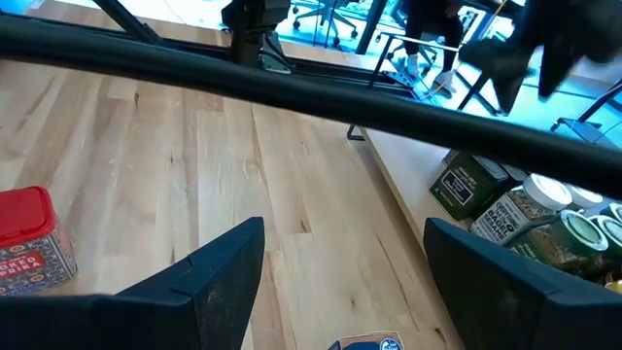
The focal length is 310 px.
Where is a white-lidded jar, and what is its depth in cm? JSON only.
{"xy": [526, 208], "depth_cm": 33.1}
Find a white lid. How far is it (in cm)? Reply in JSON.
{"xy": [545, 189], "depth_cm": 32.1}
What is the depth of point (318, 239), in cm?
38.2
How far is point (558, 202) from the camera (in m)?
0.310
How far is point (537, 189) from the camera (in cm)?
32.0
